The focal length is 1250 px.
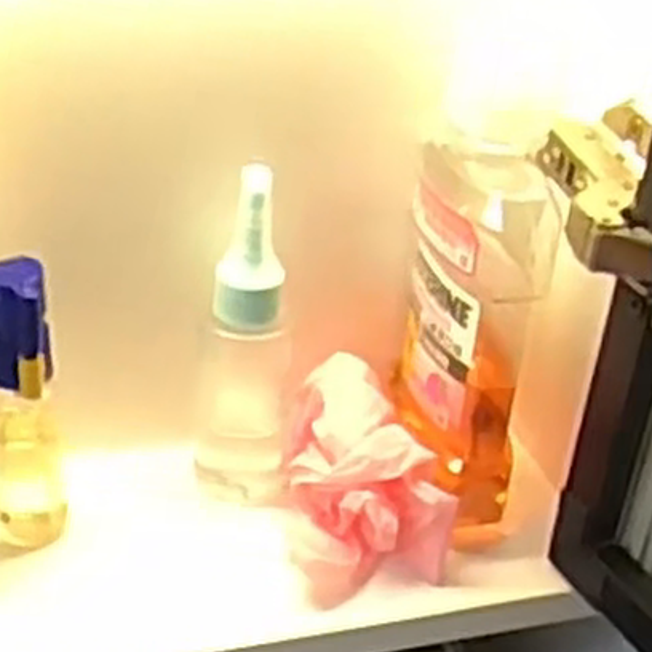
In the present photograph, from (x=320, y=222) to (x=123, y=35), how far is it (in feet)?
0.305

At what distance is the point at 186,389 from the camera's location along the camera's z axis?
450mm

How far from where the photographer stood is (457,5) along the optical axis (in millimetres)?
433

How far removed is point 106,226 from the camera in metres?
0.431

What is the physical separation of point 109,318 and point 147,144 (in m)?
0.064

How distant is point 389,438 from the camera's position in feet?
1.404

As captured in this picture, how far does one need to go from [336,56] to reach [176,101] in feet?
0.182

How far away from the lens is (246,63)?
41.8 cm

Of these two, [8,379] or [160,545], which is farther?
[160,545]

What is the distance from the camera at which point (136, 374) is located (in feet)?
1.470

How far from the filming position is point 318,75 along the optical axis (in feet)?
1.390

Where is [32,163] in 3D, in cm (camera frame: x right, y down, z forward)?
(-9.7, -5.4, 41.7)

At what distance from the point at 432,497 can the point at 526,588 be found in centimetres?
4.9

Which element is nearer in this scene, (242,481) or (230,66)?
(230,66)

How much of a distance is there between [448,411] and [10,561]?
0.158 m

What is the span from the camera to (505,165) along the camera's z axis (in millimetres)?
409

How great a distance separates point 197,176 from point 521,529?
0.172m

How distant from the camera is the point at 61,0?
399 millimetres

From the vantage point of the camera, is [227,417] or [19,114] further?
[227,417]

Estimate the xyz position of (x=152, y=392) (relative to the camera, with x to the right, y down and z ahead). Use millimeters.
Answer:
(-63, 24, 450)

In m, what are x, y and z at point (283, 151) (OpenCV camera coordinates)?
(-0.015, -0.060, 0.430)
